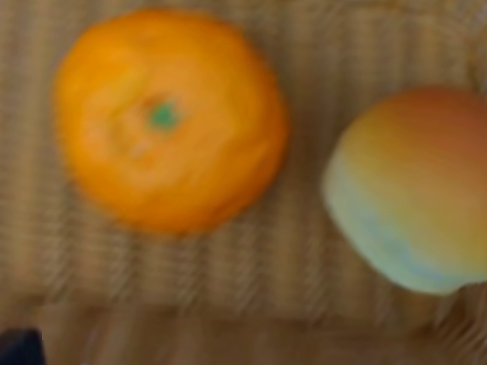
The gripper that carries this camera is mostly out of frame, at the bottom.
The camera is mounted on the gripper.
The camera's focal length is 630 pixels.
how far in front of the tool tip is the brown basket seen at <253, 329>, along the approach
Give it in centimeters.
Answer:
It's 9.1 cm.
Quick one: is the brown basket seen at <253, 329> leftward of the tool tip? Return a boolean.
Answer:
true
